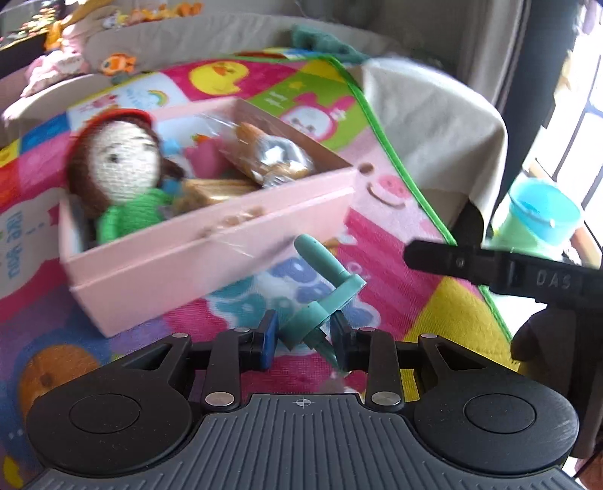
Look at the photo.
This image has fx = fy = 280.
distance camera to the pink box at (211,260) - 6 inches
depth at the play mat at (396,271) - 9 inches
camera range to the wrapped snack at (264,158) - 7 inches
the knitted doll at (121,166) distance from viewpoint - 5 inches
